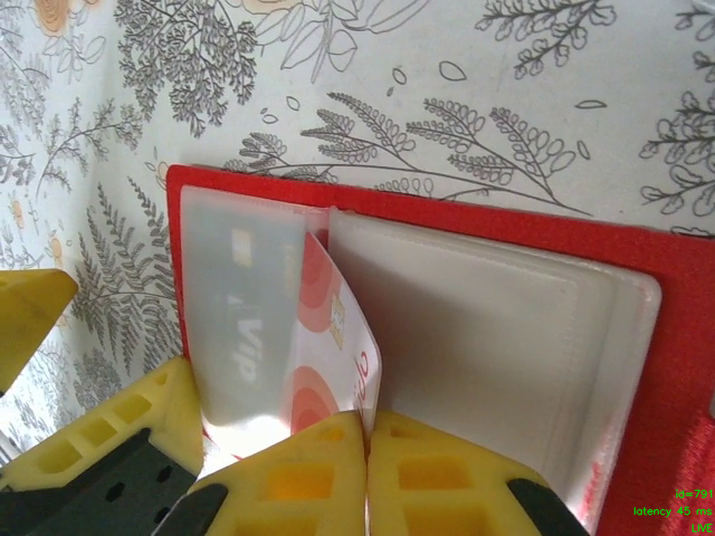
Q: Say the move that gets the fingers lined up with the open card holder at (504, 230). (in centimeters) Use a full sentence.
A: The sideways and vertical offset from the gripper's axis to the open card holder at (504, 230) is 2.9cm right and 4.1cm up.
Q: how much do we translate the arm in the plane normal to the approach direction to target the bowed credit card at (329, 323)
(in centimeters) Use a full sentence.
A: The planar move that aligns the end effector with the bowed credit card at (329, 323) is 0.9cm left and 1.2cm up.
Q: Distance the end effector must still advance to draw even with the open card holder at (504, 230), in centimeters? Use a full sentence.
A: For the fingertips to be even with the open card holder at (504, 230), the arm must advance 1.5cm.
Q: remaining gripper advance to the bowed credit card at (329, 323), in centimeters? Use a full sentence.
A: Counting only the direction the gripper points, the bowed credit card at (329, 323) is ahead of the jaw tips by 2.6cm.
